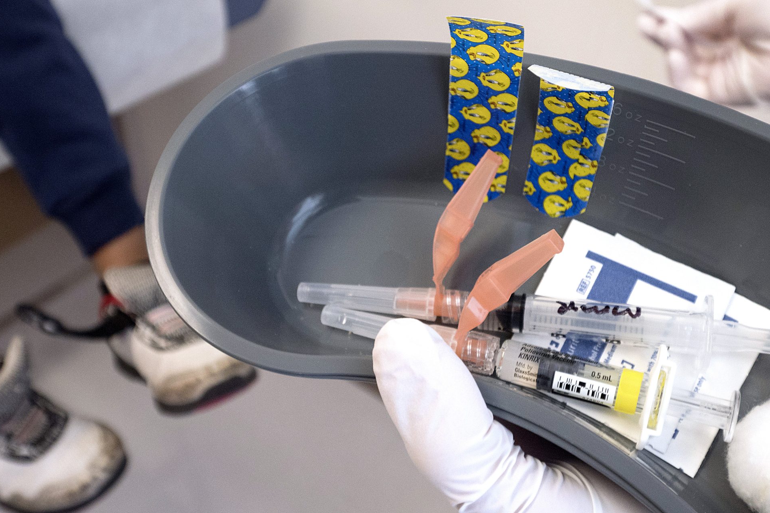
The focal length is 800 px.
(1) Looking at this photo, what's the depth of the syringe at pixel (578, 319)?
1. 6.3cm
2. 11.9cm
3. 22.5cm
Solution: 3
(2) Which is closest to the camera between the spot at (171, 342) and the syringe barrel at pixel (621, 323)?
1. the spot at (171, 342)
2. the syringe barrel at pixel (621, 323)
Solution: 2
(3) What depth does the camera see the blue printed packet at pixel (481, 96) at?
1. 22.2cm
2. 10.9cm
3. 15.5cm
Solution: 1
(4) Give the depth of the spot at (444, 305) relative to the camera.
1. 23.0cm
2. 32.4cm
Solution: 1
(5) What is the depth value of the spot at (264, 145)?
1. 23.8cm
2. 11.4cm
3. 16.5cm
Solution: 1
